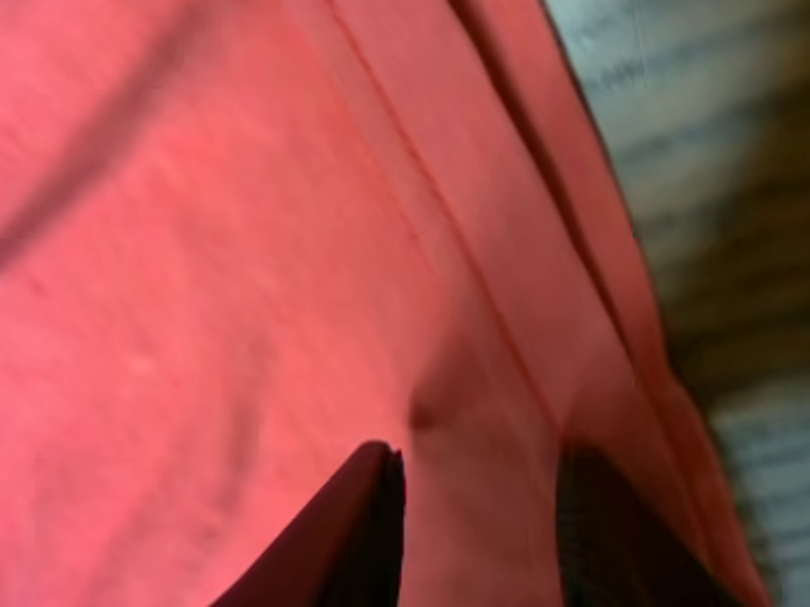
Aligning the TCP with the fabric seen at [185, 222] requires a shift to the left.
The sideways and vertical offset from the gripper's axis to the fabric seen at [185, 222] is 0.04 metres to the left and 0.02 metres up.
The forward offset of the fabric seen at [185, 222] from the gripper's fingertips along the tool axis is 0.03 metres.
